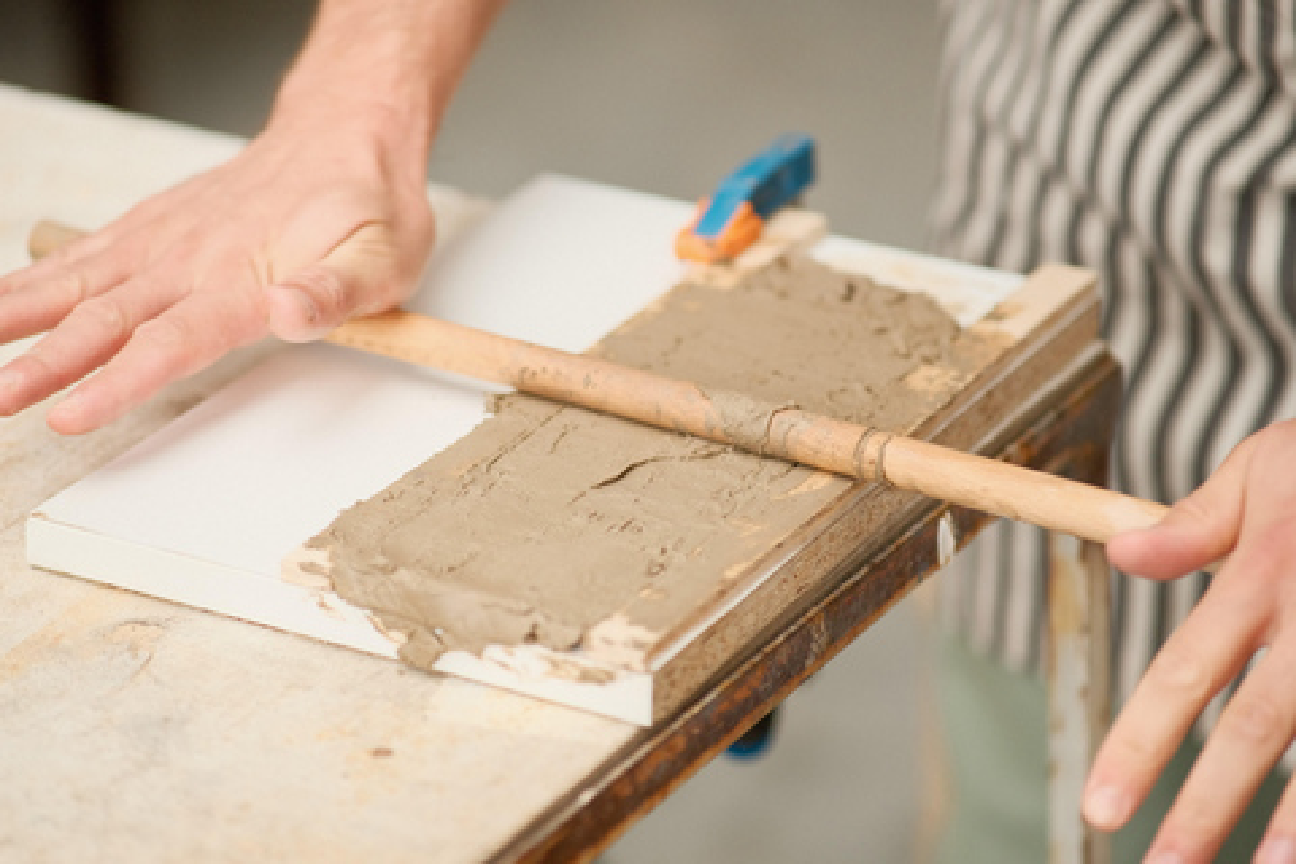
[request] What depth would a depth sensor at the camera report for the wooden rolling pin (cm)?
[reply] 98.5 cm
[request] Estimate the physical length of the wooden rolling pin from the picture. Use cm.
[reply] 45.0 cm
